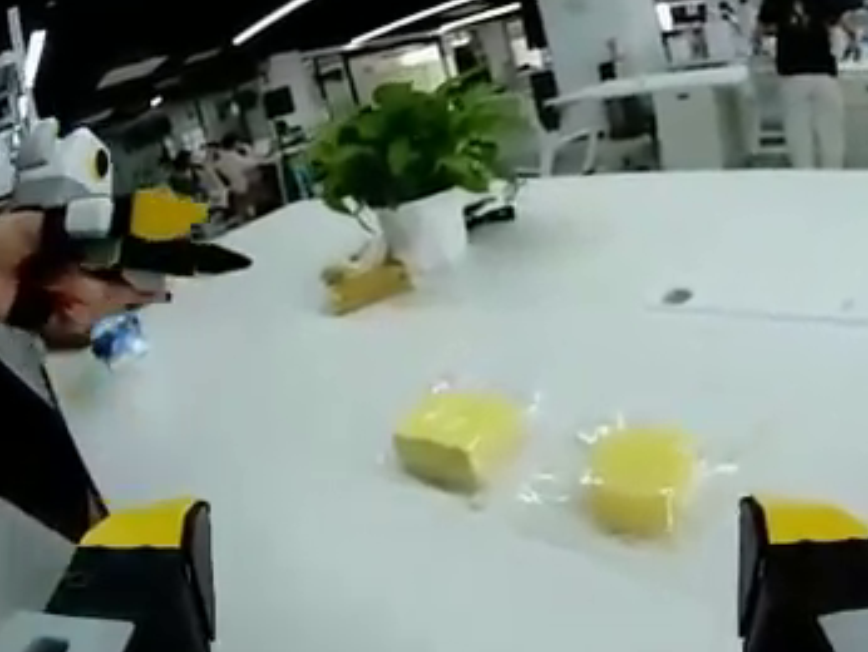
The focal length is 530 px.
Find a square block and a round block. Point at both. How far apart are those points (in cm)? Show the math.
Square block: at (460, 432), depth: about 42.2 cm
Round block: at (640, 475), depth: about 33.0 cm
Difference in the image plane: about 12.5 cm
Depth difference = 42.2 - 33.0 = 9.2 cm
Total distance = sqrt(difference in the image plane^2 + depth difference^2) = sqrt(12.5^2 + 9.2^2) = 15.5 cm
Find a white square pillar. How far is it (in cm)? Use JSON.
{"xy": [585, 8], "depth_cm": 509.2}
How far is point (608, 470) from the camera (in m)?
0.35
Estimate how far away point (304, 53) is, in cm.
556.5
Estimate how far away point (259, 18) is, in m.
5.18
